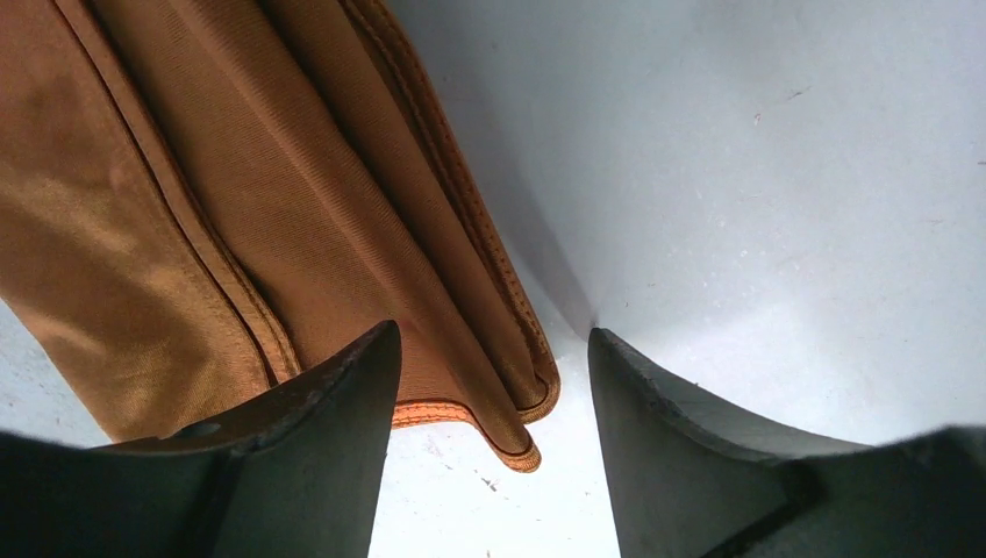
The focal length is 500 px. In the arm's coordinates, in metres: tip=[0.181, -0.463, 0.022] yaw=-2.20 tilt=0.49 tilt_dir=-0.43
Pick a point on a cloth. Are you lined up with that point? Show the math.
Cloth: at (244, 215)
Going straight down, the gripper lands at: (490, 340)
Gap right in the picture ≈ -0.073 m
Gap up in the picture ≈ 0.036 m
Picture right, in the arm's axes = (cos(yaw), sin(yaw)) = (cos(-2.20), sin(-2.20)) = (-0.589, -0.808)
Picture up, in the arm's axes = (-sin(yaw), cos(yaw)) = (0.808, -0.589)
Move = gap right × picture right + gap up × picture up = -0.073 × (-0.589, -0.808) + 0.036 × (0.808, -0.589) = (0.072, 0.038) m
Target = tip + move = (0.181, -0.463) + (0.072, 0.038) = (0.253, -0.425) m
Distance to move = √(0.072² + 0.038²) = 0.081 m
Lined up (within 0.02 m)? 0.081 ≥ 0.02, so no
